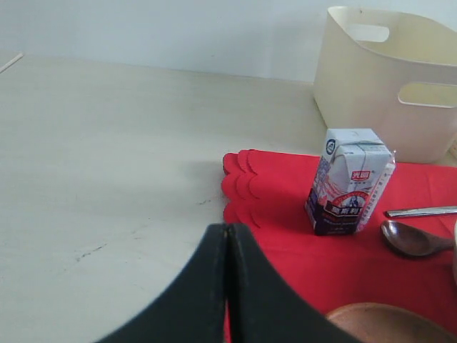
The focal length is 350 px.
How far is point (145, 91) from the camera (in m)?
0.59
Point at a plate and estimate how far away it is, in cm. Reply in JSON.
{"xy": [375, 323], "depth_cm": 27.7}
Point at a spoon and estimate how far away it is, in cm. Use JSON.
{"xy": [408, 241], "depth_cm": 34.5}
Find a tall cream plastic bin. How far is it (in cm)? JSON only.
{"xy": [390, 86], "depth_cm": 40.0}
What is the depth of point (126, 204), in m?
0.37
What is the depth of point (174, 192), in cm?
39.3
